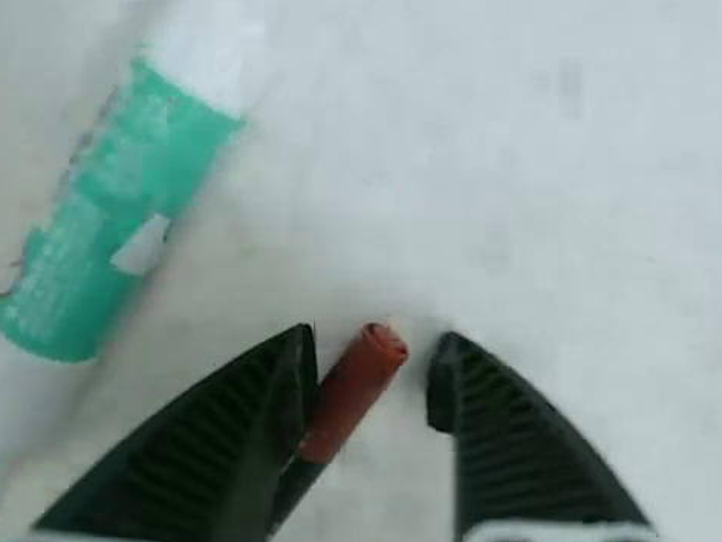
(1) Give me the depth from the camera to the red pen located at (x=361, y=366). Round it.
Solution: 13 centimeters.
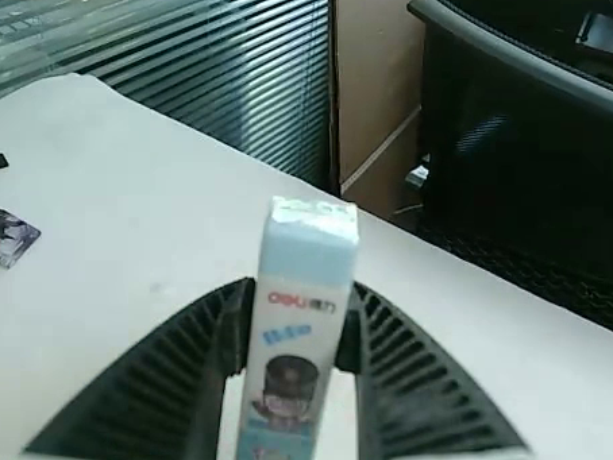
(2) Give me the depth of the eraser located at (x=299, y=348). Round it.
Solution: 13 centimeters.
